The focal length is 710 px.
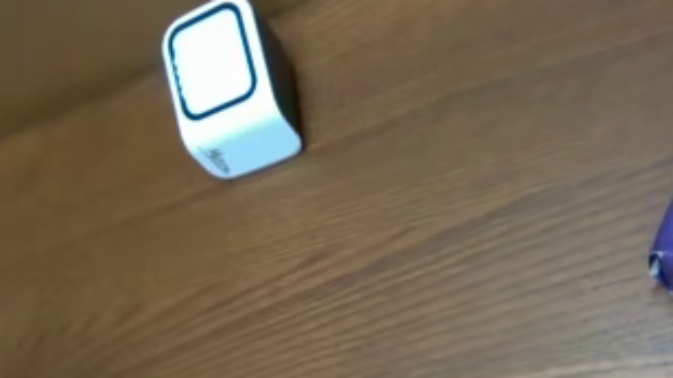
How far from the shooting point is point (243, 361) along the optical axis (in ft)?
1.76

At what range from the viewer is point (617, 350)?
1.389 ft

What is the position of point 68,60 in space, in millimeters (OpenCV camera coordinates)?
(-280, -134, 734)

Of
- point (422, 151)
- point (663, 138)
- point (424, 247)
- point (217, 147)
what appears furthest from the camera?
point (217, 147)

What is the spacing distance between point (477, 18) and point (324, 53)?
136 millimetres

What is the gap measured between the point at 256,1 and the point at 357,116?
17.9 cm

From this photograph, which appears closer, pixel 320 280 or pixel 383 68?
pixel 320 280

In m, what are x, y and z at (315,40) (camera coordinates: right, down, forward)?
(-0.020, -0.133, 0.651)

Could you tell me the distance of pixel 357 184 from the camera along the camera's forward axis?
1.839 ft

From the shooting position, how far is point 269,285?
0.56m

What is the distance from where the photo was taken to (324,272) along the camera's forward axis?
53.9 centimetres

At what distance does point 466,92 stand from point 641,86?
0.397ft

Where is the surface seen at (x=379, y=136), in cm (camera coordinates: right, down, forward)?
(3.3, -4.1, 57.2)

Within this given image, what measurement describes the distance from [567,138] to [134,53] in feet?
1.46

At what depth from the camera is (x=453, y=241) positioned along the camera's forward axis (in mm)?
502

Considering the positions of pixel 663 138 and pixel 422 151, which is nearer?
pixel 663 138

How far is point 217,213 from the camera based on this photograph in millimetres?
615

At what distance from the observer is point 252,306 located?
55.5cm

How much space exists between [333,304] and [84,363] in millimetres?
249

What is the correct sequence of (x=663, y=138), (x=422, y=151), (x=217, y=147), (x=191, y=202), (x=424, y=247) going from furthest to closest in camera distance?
(x=191, y=202)
(x=217, y=147)
(x=422, y=151)
(x=424, y=247)
(x=663, y=138)

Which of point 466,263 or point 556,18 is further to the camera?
point 556,18

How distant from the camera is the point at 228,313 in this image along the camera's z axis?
0.56 metres

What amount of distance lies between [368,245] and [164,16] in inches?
12.81
